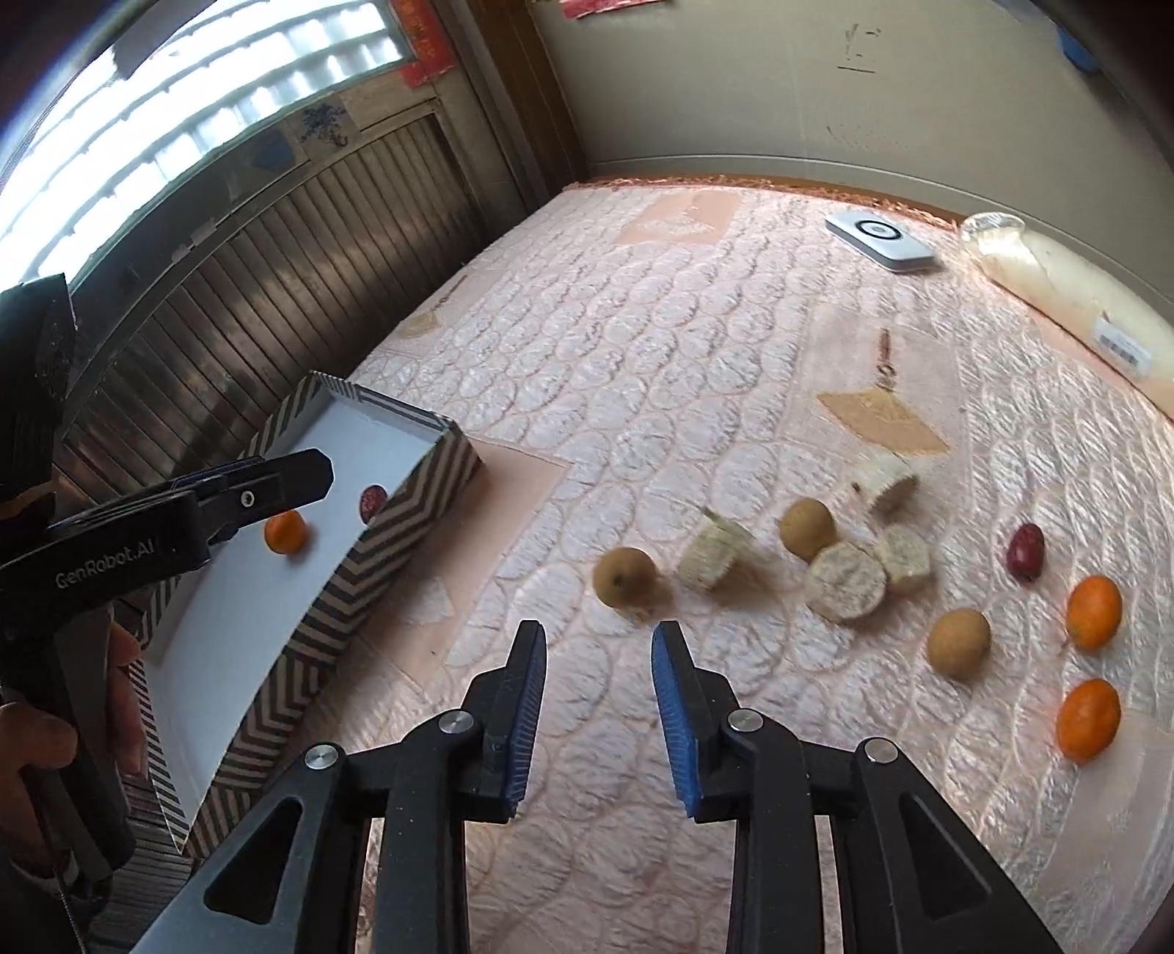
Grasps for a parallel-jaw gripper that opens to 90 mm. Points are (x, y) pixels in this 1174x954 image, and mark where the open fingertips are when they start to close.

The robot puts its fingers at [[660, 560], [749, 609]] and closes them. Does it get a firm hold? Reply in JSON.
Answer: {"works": true}

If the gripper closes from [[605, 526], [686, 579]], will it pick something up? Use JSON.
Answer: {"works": false, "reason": "finger_hits_object"}

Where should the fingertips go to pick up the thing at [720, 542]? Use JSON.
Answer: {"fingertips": [[672, 546], [762, 590]]}

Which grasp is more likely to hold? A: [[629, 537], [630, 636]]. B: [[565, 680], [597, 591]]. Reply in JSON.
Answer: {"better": "A", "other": "finger_hits_object"}

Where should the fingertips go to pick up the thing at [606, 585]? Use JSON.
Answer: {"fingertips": [[627, 532], [631, 642]]}

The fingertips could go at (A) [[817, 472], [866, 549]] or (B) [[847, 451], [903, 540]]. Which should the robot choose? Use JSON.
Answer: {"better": "B", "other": "slips"}

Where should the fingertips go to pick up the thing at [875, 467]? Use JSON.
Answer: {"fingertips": [[851, 457], [902, 531]]}

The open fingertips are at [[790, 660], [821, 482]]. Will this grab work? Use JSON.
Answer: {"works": true}

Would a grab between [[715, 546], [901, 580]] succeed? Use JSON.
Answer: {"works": false, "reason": "finger_hits_object"}

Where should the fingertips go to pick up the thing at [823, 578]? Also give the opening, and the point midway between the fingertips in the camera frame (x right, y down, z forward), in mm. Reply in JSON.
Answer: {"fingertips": [[807, 484], [879, 655]], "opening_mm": 82, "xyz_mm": [103, 17, 162]}

